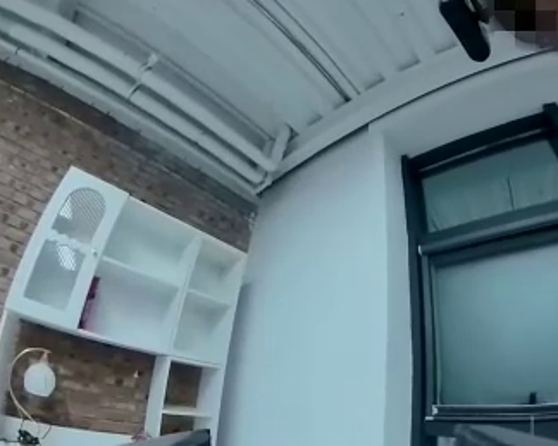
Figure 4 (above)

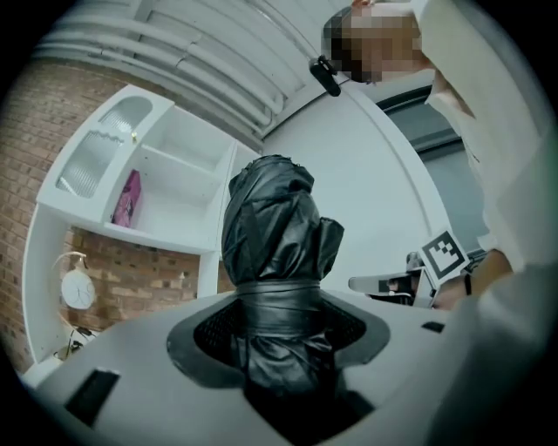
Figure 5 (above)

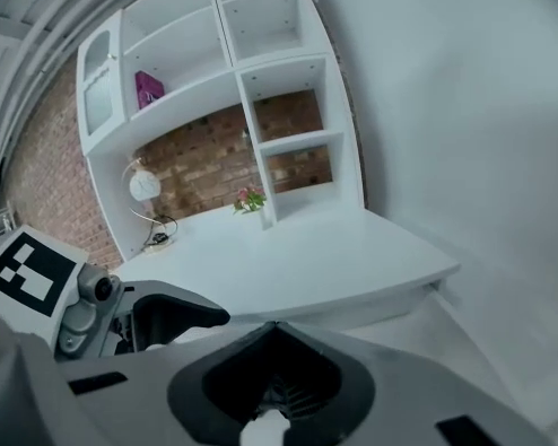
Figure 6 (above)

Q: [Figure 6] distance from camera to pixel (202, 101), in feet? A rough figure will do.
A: 2 ft
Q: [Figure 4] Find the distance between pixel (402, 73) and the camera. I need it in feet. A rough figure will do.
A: 5 ft
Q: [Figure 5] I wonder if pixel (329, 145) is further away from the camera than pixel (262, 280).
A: yes
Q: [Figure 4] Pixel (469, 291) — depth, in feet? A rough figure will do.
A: 3 ft
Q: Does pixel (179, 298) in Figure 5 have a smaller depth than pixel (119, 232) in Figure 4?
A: yes
